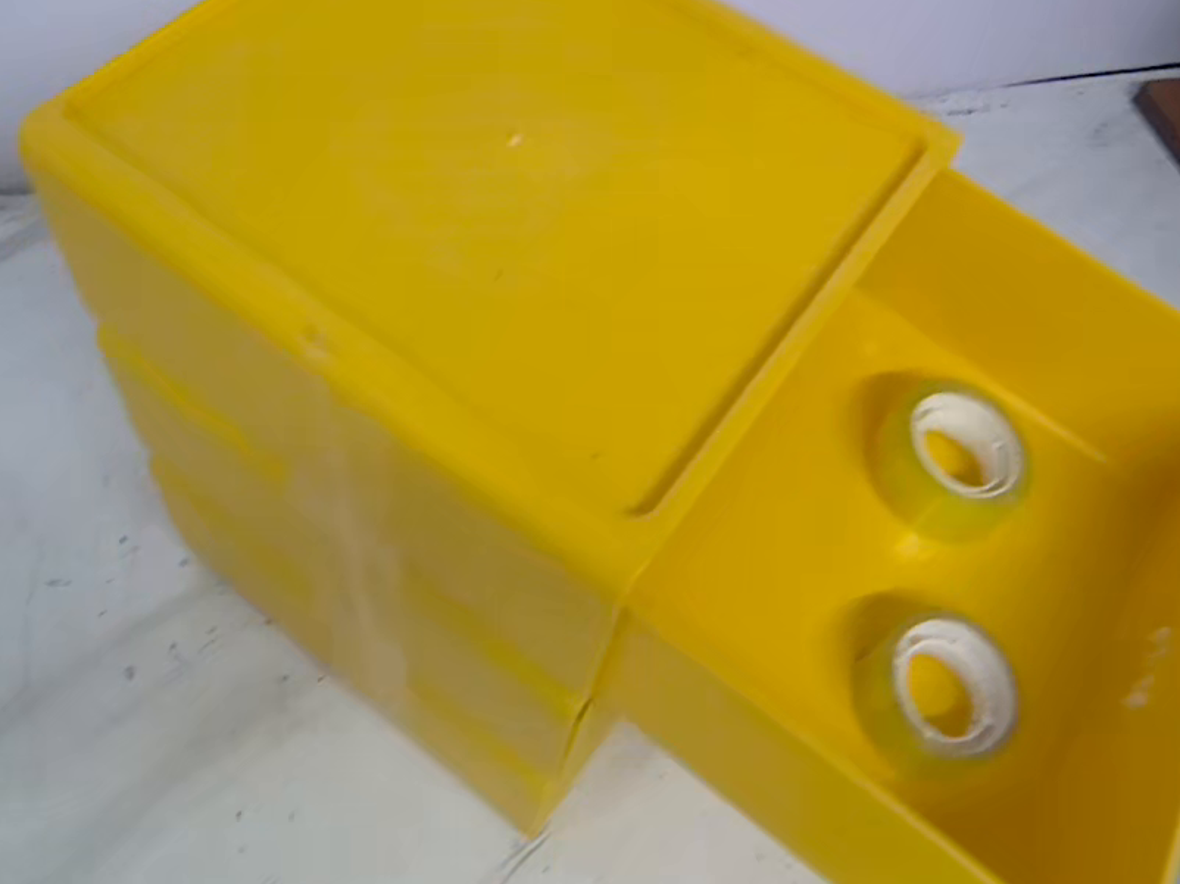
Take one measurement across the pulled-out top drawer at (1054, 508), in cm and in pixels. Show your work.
Actual span: about 19.2 cm
Edges: (830, 879), (1175, 309)
Span in the image = sqrt((1175 - 830)^2 + (879 - 309)^2) = 666 px
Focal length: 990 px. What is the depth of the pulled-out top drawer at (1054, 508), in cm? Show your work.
Depth = focal length * actual span / span in the image = 990 * 19.2 / 666 = 28.5 cm
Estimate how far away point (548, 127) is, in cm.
28.9
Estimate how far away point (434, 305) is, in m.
0.254
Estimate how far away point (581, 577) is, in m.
0.225
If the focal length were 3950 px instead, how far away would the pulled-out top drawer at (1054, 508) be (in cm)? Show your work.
Depth = focal length * actual span / span in the image = 3950 * 19.2 / 666 = 113.9 cm
